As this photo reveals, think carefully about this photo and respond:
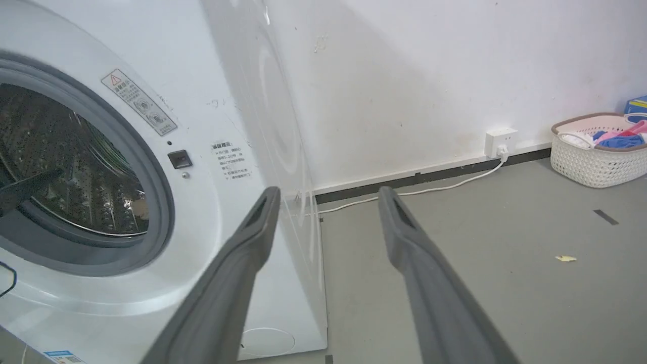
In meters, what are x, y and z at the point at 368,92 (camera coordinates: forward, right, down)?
(0.789, 0.150, -0.279)

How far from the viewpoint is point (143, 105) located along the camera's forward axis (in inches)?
10.58

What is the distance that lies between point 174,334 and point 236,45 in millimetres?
309

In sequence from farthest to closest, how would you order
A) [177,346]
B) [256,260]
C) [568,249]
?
[568,249], [256,260], [177,346]

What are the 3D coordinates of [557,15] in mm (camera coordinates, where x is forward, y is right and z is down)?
(689, 700, -487)

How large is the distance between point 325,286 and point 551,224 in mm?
656

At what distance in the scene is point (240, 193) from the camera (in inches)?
12.04

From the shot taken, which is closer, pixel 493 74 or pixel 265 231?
pixel 265 231

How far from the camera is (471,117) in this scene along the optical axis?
836 millimetres

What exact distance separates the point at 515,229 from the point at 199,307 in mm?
865

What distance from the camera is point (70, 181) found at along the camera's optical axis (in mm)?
492

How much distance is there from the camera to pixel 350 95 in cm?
79.4

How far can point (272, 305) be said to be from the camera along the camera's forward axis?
421mm

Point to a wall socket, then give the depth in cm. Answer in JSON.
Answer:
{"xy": [500, 142], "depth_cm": 86.2}

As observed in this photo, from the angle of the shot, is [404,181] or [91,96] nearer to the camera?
[91,96]

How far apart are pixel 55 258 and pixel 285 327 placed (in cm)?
40.4

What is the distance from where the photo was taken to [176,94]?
9.70 inches

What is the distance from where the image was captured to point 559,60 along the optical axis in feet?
2.47
